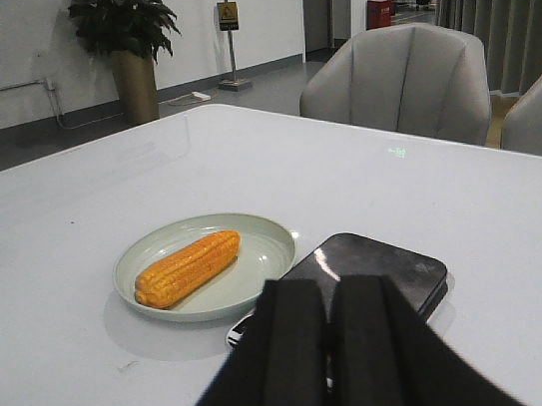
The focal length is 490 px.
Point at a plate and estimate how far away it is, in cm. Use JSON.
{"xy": [267, 244], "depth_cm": 59.4}
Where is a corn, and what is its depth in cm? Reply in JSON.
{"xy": [174, 276], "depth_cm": 49.0}
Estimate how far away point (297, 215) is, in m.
0.682
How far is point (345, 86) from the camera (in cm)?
128.8
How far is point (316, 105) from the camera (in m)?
1.273
